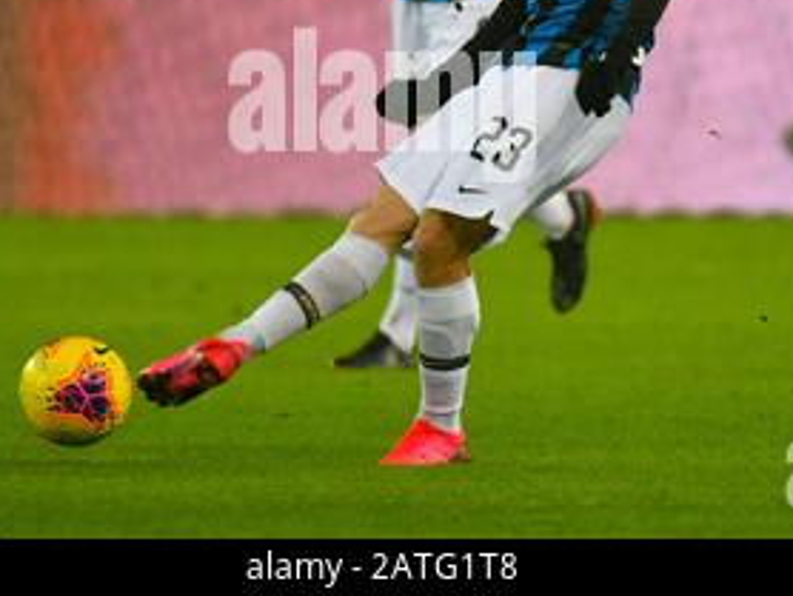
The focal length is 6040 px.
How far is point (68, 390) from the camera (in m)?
13.797
